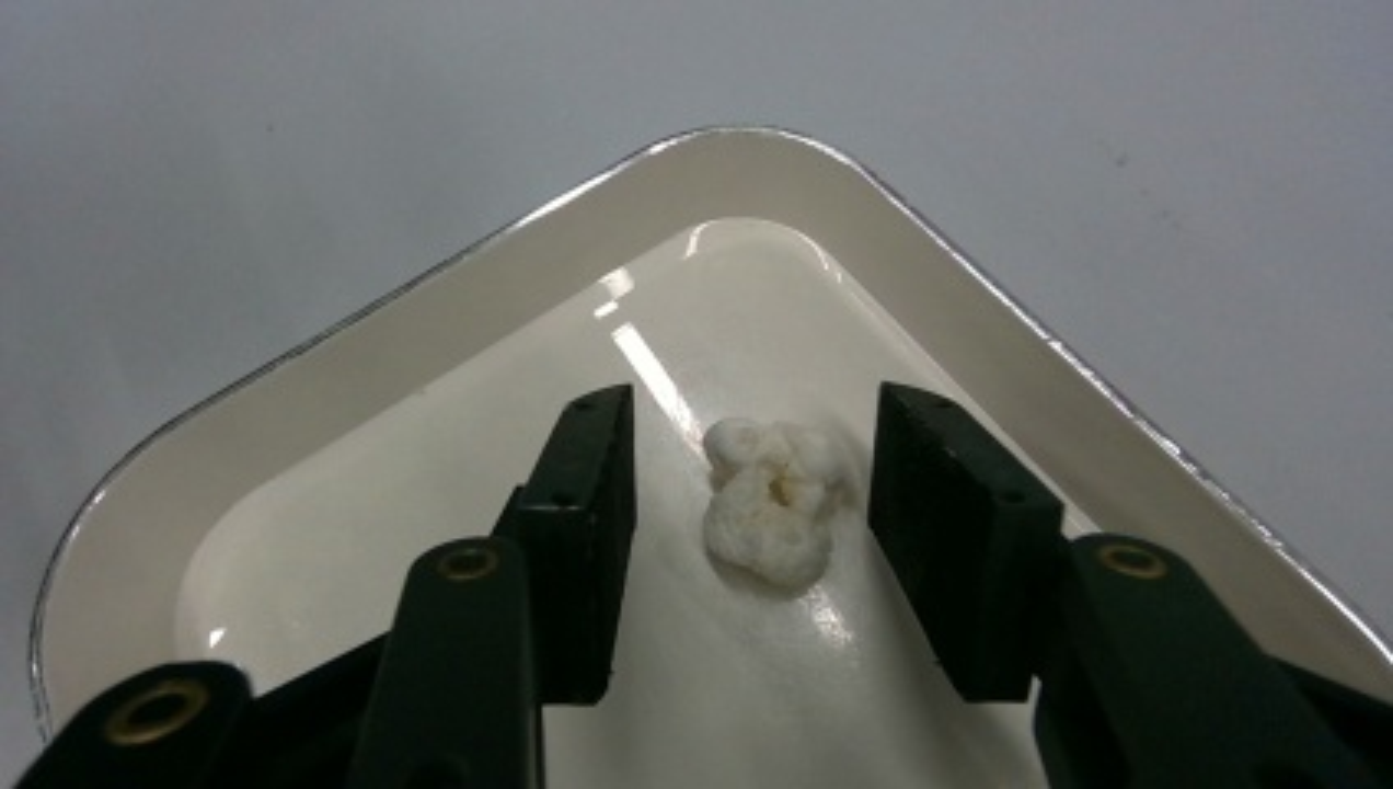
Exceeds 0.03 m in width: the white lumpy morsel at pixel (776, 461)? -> No.
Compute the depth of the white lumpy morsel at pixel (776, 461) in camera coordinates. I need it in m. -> 0.107 m.
